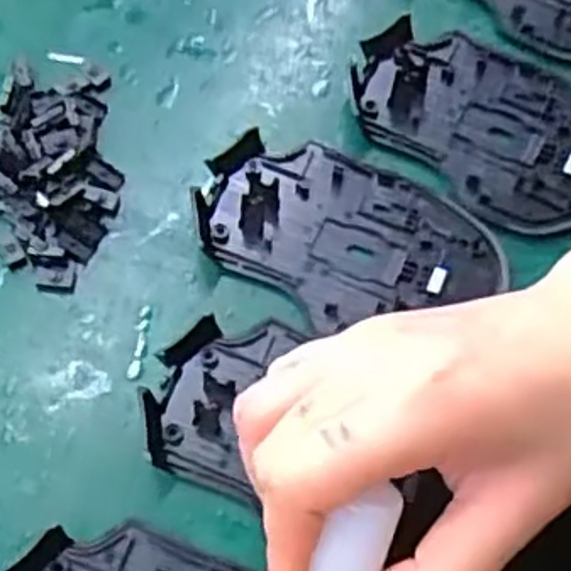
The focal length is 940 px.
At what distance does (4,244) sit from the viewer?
348mm

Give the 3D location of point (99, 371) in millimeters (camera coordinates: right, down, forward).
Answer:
(-66, 31, 332)

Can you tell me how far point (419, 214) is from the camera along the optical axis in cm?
36.4

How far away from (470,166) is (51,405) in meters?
0.18

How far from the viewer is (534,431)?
252 mm

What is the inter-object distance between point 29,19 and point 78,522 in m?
0.22

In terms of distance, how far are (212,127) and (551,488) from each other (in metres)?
0.20

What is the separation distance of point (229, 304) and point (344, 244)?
0.165 ft

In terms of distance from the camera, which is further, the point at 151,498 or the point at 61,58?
the point at 61,58

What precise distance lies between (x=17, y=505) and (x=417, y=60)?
0.24 metres

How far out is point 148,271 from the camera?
349mm

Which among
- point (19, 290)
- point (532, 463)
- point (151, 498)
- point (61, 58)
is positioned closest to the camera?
point (532, 463)

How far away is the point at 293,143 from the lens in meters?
0.38

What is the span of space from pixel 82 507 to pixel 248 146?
0.15m

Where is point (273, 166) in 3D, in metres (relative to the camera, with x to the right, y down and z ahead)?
(-0.005, -0.046, 0.368)

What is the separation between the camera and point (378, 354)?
0.26 meters

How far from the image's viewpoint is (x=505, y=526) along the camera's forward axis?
0.26 metres

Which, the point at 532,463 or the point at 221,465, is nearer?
the point at 532,463

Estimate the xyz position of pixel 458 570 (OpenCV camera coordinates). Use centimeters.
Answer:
(4.7, 7.8, 25.4)

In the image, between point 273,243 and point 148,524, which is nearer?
point 148,524

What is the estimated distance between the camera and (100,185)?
1.182 ft

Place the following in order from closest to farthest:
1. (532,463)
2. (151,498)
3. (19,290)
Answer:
(532,463) < (151,498) < (19,290)

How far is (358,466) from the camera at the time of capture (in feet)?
0.80
